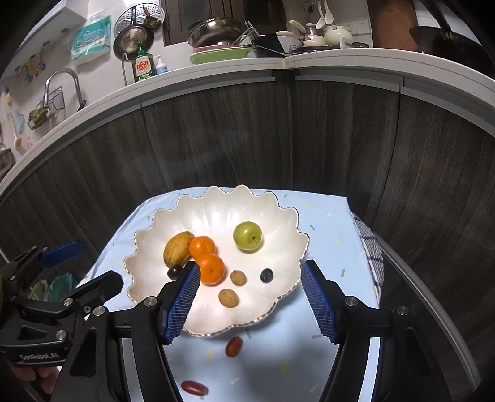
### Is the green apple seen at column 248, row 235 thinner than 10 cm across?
yes

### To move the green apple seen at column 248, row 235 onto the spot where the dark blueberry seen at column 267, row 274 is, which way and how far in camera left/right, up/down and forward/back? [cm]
2.7 to the right; 5.3 down; 3.7 back

